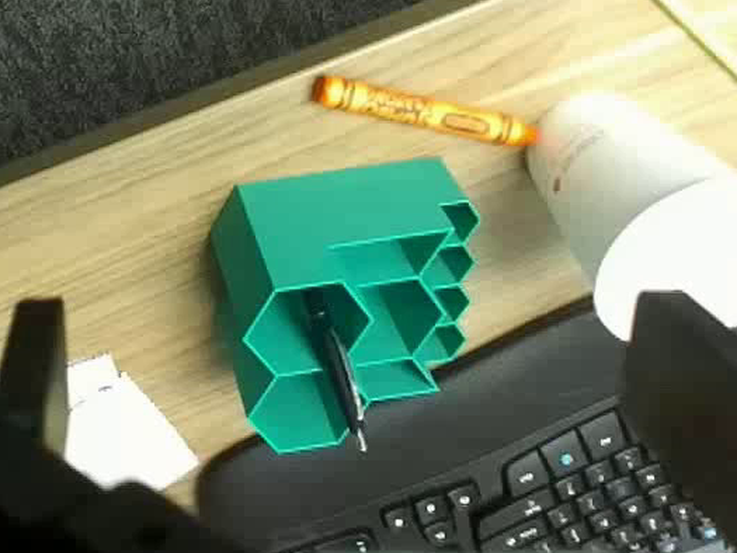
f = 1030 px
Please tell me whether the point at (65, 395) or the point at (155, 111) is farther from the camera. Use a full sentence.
As for the point at (65, 395) and the point at (155, 111), the farther away is the point at (155, 111).
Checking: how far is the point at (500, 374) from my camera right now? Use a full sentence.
Looking through the camera, the point at (500, 374) is about 65.2 cm away.
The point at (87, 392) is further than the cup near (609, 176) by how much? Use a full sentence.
Relative to the cup near (609, 176), the point at (87, 392) is further back by 7.8 cm.
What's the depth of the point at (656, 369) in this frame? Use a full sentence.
From where the picture was taken, the point at (656, 369) is about 16.5 cm away.
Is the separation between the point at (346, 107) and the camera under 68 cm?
Yes
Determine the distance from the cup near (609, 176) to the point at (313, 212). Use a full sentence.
Taking depth into account, the cup near (609, 176) and the point at (313, 212) are 13.6 cm apart.
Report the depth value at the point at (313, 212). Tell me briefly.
The camera depth at the point at (313, 212) is 51.3 cm.
